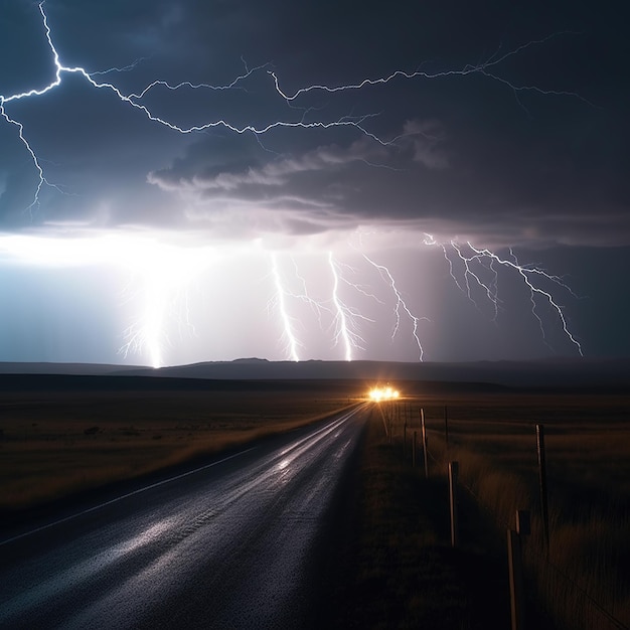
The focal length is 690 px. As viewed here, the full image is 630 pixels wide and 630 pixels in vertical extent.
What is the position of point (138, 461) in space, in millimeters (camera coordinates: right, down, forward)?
(-6160, 5107, 23922)

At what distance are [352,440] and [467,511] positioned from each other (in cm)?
1945

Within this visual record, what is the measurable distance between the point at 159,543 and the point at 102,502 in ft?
15.3

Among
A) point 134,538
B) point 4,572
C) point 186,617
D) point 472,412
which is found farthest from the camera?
point 472,412

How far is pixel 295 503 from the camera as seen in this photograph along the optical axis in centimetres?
1413

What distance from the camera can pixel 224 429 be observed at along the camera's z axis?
1833 inches

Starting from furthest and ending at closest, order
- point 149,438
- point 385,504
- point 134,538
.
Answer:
point 149,438
point 385,504
point 134,538

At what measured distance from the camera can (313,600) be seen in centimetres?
743

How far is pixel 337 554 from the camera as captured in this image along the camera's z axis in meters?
9.55

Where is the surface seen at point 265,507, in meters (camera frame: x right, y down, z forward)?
(-0.99, 3.82, 13.58)

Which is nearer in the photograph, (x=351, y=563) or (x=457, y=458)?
(x=351, y=563)

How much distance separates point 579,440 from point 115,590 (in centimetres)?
2773

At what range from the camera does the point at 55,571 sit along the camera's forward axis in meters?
8.61

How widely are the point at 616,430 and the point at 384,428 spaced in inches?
544

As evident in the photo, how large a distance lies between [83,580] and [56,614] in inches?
50.2

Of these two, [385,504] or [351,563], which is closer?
[351,563]

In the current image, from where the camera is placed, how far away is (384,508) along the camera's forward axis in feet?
42.1

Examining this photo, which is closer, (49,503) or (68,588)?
(68,588)

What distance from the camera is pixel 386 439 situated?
3147cm

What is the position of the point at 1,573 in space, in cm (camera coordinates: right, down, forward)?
(-389, 320, 850)

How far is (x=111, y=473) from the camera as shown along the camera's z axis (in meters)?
18.9

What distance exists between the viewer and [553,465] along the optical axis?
70.4 ft

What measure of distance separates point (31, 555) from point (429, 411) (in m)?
63.2
